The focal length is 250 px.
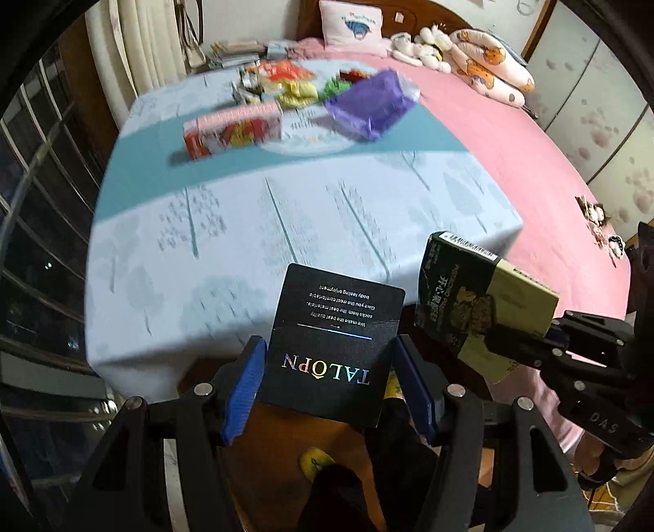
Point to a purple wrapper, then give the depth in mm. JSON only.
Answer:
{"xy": [369, 102], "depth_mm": 324}

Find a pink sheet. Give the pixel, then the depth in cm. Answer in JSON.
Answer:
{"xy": [531, 172], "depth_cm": 71.5}

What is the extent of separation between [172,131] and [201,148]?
0.133 metres

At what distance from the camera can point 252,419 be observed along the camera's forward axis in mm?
725

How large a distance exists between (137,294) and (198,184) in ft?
0.513

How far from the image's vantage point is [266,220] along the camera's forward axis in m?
0.267

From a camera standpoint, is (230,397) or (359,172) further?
(359,172)

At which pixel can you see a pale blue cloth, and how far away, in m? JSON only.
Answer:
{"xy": [286, 229], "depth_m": 0.266}

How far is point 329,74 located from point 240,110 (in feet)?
1.155

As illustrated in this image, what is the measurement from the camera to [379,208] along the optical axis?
0.967ft

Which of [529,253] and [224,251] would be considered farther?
[529,253]

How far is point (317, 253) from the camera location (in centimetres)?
25.8

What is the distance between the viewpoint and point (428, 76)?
0.950 metres

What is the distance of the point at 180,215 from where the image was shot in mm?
258

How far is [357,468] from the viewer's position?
694 mm

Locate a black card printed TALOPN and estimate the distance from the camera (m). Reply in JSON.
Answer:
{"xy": [334, 343], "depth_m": 0.112}

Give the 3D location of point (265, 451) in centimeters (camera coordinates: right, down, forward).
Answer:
(-20.3, 58.8, 68.6)

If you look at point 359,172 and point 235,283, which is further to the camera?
point 359,172

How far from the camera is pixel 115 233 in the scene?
0.236 m

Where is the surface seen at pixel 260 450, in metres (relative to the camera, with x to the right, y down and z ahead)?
(-0.220, 0.588, 0.684)

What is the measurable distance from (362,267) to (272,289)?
3.71 inches
